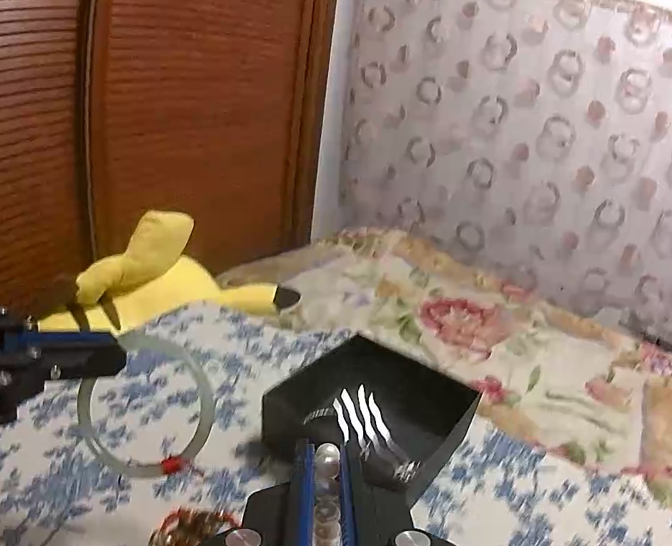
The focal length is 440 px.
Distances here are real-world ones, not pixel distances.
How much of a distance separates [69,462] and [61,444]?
0.079ft

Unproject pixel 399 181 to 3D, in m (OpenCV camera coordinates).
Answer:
(0.329, -0.484, 2.272)

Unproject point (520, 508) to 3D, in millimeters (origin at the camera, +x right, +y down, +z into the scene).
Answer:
(149, 181, 291)

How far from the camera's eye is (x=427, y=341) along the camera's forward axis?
104.6cm

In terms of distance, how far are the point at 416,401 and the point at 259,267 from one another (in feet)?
2.963

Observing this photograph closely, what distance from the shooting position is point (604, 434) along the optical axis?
2.559 ft

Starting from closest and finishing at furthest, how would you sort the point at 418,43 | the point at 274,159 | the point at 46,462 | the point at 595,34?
the point at 46,462 < the point at 274,159 < the point at 595,34 < the point at 418,43

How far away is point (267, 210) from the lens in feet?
4.590

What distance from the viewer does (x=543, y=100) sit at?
176.3 cm

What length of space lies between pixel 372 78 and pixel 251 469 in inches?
87.55

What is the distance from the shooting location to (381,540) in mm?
75

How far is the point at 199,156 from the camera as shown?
1.085m

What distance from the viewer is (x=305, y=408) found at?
1.189 ft

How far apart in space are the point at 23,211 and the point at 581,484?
1010 millimetres

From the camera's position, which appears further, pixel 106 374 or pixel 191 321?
pixel 191 321

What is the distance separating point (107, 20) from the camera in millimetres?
711

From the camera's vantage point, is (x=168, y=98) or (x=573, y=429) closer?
(x=573, y=429)

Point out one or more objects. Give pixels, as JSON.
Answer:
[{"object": "pearl necklace", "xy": [327, 508]}]
